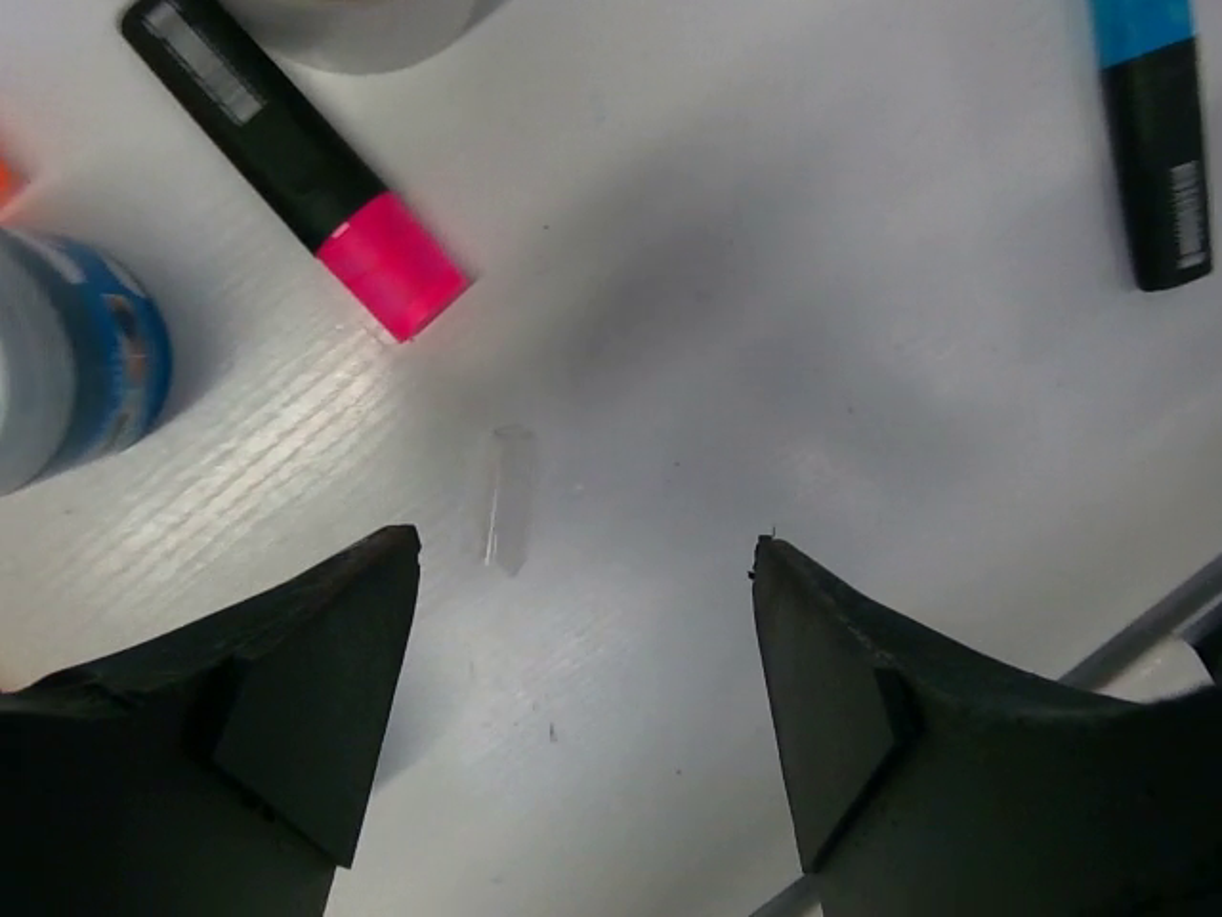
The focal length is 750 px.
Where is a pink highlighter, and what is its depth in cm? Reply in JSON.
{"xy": [239, 96], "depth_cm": 18.9}
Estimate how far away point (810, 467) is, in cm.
24.7
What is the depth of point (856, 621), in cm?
9.6
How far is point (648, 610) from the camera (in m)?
0.25
